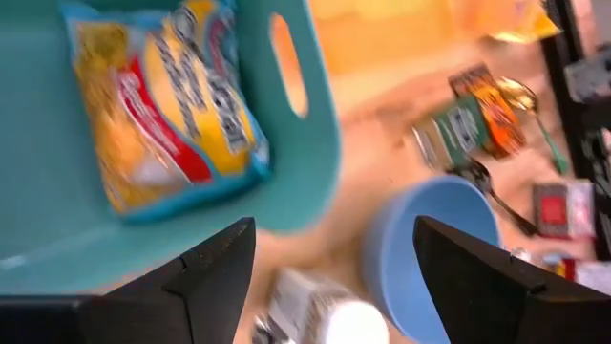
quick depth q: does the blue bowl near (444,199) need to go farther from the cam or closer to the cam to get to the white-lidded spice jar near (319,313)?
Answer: closer
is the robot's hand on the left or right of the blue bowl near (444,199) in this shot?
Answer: left
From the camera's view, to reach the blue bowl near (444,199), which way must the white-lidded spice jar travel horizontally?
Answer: right
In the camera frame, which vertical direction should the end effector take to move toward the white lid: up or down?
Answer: down
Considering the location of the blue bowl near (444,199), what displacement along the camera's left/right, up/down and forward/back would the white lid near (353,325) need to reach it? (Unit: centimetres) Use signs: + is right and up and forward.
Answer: 10.8, 6.7, 12.1
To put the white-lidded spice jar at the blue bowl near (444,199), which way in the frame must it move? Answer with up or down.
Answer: up
